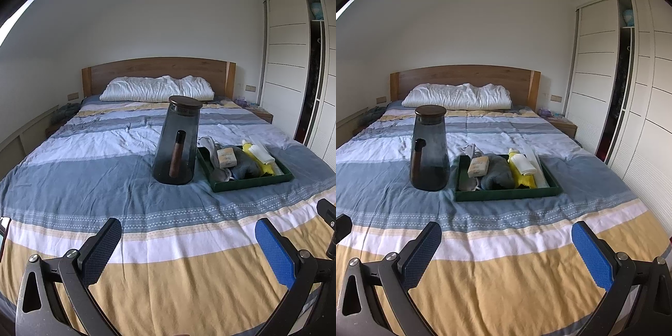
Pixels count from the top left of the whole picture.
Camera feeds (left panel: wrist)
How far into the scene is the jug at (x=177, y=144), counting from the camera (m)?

0.356 metres

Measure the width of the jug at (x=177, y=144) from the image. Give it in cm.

9.7 centimetres

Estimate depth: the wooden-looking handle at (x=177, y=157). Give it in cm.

36.7 centimetres

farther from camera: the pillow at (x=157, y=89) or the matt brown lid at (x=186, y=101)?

The pillow

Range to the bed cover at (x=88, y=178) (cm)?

43.7 centimetres

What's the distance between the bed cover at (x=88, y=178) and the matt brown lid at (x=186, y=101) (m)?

0.371 metres

